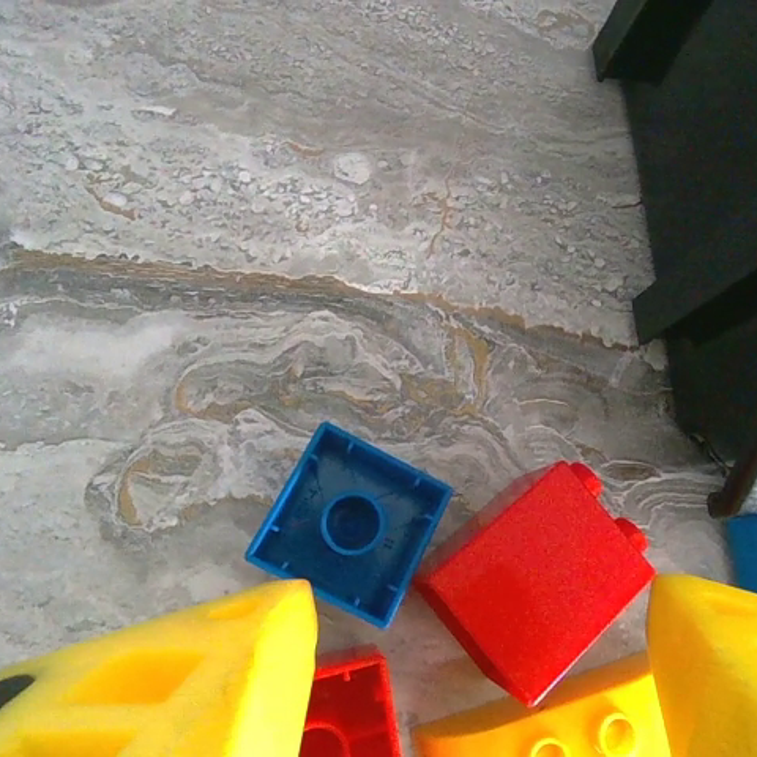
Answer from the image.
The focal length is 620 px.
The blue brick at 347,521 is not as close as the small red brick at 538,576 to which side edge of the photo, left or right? right
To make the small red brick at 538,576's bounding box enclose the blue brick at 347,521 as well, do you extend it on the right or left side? left
